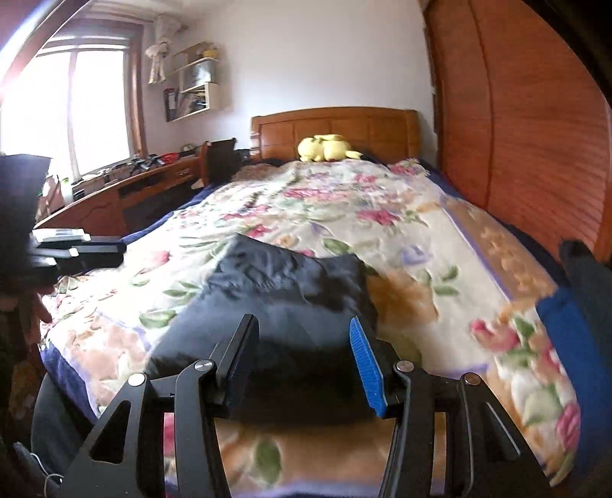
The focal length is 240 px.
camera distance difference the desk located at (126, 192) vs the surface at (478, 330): 92.9 cm.
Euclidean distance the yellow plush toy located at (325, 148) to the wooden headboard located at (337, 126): 31.5 cm.
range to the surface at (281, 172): 155.7 cm.
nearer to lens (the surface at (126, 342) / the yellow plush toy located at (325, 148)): The surface at (126, 342).
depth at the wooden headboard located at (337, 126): 167.8 cm.
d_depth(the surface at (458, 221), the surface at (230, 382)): 46.5 cm.
